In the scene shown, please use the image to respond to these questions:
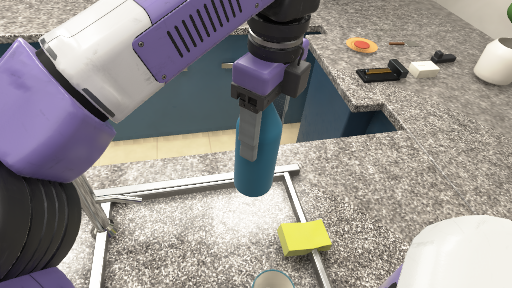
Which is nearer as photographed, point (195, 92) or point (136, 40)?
point (136, 40)

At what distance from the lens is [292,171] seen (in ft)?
3.344

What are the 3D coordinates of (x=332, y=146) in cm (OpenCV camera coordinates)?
(29.4, 1.0, 116.0)

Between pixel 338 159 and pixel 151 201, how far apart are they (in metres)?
0.665

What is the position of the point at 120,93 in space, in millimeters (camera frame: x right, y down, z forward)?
(-101, -38, 225)

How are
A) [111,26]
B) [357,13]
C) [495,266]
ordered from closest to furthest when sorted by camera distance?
[495,266] → [111,26] → [357,13]

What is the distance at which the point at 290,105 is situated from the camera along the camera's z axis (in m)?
2.452

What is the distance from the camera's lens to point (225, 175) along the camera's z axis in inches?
38.66

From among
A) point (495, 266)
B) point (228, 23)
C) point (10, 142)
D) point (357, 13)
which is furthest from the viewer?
point (357, 13)

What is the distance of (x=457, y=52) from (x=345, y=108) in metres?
0.831

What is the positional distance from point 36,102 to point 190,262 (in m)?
0.712

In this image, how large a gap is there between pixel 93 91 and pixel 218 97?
205.8 centimetres

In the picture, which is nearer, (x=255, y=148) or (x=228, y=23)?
(x=228, y=23)

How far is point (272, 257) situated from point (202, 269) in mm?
193

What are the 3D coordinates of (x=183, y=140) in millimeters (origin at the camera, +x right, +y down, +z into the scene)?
(-573, -28, 2382)

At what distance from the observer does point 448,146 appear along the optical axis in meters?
1.206

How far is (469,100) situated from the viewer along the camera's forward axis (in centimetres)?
144.3

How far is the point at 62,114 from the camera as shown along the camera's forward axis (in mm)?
192

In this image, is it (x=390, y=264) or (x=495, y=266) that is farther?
(x=390, y=264)

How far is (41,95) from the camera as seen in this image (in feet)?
0.632

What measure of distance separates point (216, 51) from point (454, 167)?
58.15 inches

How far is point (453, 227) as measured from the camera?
9.2 centimetres

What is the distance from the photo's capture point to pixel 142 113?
218.7 cm
